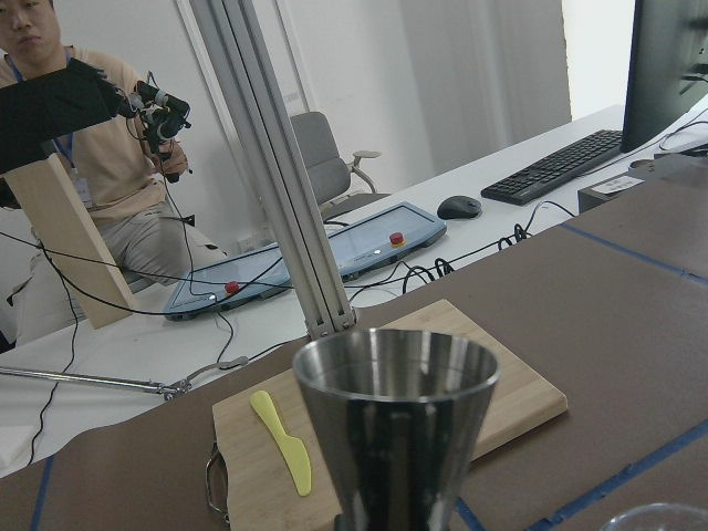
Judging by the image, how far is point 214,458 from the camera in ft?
1.823

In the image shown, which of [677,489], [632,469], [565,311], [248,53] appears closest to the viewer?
[677,489]

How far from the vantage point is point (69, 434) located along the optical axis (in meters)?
0.870

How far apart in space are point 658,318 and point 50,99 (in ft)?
3.700

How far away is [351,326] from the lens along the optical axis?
0.711 m

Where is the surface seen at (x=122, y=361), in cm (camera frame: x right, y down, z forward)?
(-47.2, 18.9, 104.5)

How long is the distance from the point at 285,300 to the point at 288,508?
2.099 ft

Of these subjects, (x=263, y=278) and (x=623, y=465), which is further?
(x=263, y=278)

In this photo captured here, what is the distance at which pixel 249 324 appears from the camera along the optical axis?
3.375ft

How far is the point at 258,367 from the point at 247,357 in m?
0.222

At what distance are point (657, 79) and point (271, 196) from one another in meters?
0.710

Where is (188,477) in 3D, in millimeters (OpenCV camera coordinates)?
(-178, 225, 553)

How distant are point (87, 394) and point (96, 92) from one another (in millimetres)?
607

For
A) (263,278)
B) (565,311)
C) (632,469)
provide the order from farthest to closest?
(263,278)
(565,311)
(632,469)

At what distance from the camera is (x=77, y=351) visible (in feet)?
3.746

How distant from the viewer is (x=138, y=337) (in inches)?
44.00

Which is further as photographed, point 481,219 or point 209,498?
point 481,219

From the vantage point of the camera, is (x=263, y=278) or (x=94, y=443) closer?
(x=94, y=443)

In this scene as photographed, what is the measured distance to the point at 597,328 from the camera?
22.78 inches

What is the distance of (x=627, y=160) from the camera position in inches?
47.99

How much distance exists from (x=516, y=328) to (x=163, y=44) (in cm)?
214.8

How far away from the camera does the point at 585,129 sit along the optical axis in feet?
4.892

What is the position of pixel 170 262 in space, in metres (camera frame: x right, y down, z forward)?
(-0.526, -0.016, 1.474)
